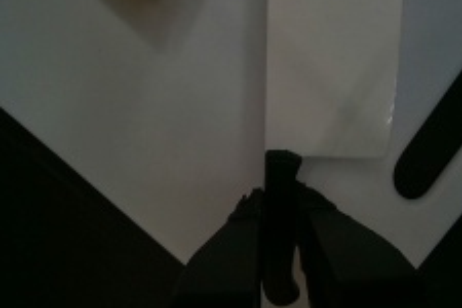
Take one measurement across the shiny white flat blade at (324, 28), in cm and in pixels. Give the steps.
Physical span ≈ 5.5 cm
Edges: (266, 27), (400, 30)
Span in pixels = √((400 − 266)² + (30 − 27)²) = 134 px
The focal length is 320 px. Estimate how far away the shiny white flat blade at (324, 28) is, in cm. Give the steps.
Depth = focal length × physical span / span in pixels = 320 × 5.5 / 134 = 13.1 cm
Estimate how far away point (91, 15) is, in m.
0.155
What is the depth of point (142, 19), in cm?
15.5
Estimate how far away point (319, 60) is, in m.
0.135
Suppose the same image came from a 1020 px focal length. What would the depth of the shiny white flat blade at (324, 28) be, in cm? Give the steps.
Depth = focal length × physical span / span in pixels = 1020 × 5.5 / 134 = 41.9 cm
